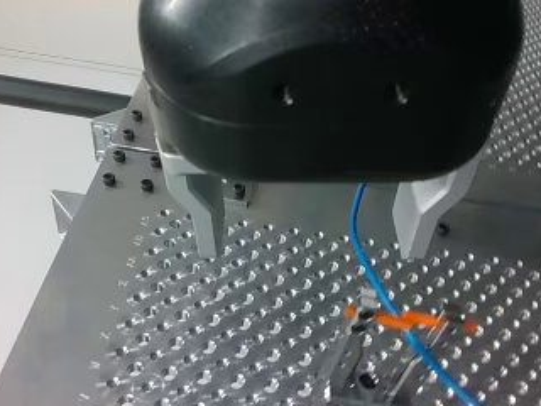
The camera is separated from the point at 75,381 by 0.289 m.
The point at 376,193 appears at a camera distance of 0.445 m.
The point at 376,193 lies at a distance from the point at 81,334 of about 0.261 m.
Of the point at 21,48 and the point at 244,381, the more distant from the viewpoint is the point at 21,48.
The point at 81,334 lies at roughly 0.311 m from the camera.
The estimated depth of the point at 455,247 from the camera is 0.409 m.
